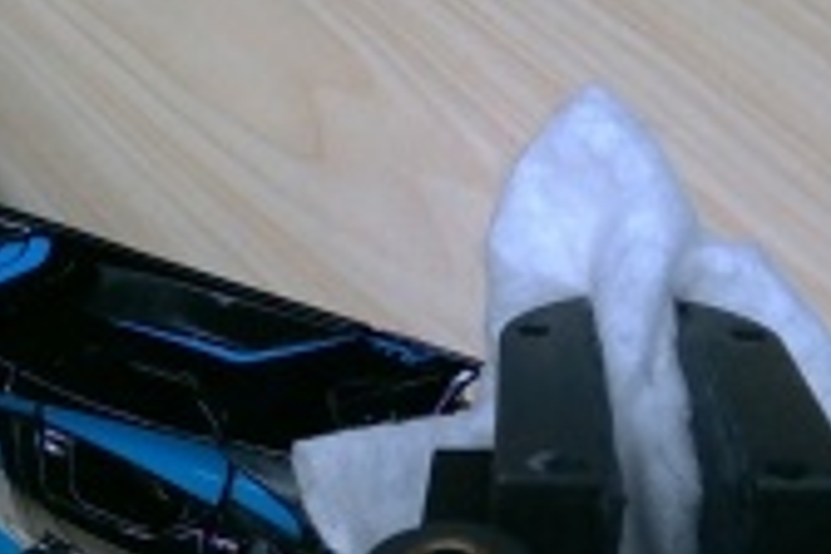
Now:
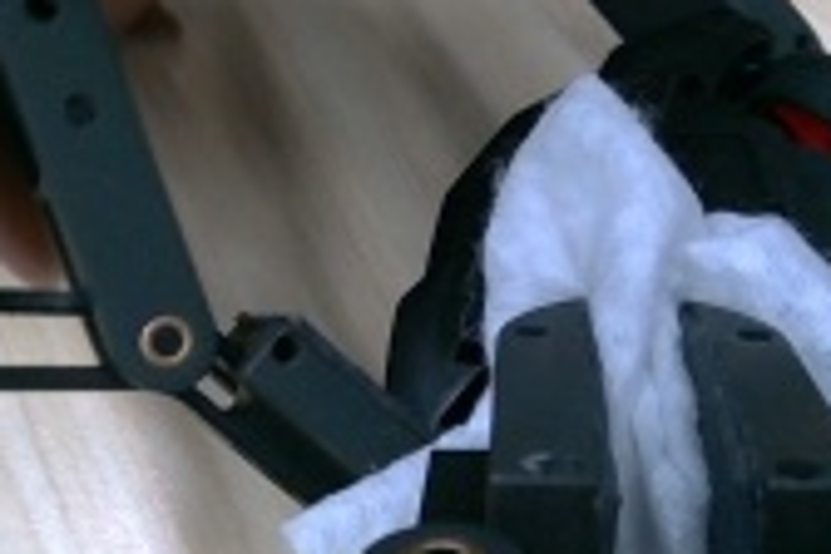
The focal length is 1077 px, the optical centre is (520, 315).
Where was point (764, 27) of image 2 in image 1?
moved
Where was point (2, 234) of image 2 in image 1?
out of view
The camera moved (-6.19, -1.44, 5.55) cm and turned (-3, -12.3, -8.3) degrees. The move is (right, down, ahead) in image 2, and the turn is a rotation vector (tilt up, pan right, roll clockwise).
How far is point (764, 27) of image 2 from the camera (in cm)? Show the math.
Match in image 1: it moved, so can't triangulate
Depth: about 13.6 cm
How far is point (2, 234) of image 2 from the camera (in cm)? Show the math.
Match in image 1: out of view, so can't triangulate
Depth: about 11.2 cm
